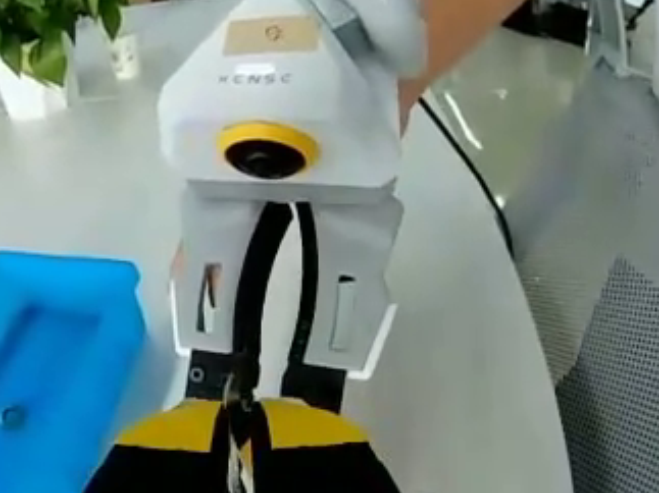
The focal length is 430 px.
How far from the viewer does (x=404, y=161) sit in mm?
438

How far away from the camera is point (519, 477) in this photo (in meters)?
0.196

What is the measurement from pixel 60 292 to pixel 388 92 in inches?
9.75

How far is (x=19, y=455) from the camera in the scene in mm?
177

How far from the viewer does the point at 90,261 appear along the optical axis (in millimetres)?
234

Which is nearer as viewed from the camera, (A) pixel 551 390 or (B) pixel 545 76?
(A) pixel 551 390

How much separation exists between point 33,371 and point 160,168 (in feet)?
0.860

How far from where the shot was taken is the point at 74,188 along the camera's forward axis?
0.389m

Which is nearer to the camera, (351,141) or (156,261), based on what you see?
(351,141)

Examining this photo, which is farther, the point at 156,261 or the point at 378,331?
the point at 156,261

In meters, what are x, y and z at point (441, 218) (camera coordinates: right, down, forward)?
(0.098, -0.022, 0.365)

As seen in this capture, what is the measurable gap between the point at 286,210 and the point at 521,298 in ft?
0.687

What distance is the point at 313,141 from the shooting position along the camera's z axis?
112 millimetres

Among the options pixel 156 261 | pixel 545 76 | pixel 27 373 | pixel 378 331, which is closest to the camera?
pixel 378 331

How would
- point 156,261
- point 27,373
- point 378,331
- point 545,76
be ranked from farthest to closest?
point 545,76 > point 156,261 > point 27,373 > point 378,331

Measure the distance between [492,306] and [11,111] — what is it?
720mm

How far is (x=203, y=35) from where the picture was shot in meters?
0.904

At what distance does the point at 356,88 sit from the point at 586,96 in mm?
284

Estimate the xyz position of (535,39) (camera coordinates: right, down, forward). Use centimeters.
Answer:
(259.1, -232.3, 430.5)

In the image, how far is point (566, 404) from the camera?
0.819ft

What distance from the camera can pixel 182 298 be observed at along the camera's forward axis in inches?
6.13

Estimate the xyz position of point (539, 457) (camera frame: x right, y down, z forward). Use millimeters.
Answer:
(125, 119, 203)

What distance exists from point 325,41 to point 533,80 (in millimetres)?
3629
